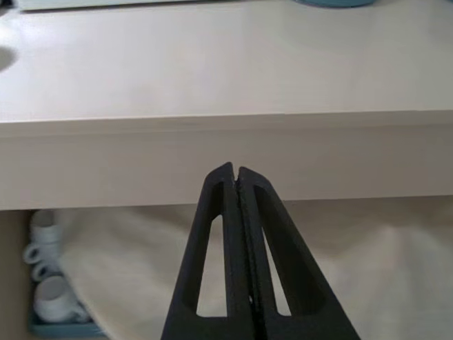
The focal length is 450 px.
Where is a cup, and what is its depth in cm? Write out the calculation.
Position in the image: (56, 305)
Edges: (41, 282), (67, 321)
Span in the image = sqrt((67 - 41)**2 + (321 - 282)**2) = 47 px
Actual span ~ 7.7 cm
Depth = focal length * actual span / span in the image = 450 * 7.7 / 47 = 73.7 cm
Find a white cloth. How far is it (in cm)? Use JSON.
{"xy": [412, 255], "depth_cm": 64.7}
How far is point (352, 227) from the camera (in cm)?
65.4
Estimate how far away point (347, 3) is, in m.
0.522
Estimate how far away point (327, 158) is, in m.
0.394
